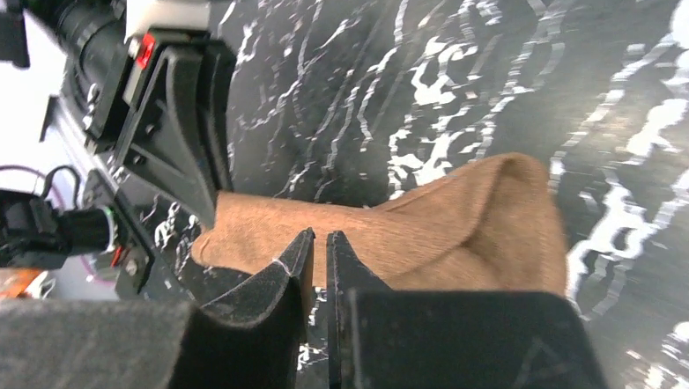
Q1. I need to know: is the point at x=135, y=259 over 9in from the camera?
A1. Yes.

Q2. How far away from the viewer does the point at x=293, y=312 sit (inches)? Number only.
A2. 4.1

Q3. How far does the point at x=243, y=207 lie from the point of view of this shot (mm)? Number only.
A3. 257

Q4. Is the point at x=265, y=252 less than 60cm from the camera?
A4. Yes.

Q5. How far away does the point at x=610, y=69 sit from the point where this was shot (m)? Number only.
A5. 0.193

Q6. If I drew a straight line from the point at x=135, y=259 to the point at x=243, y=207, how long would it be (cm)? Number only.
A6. 31.3

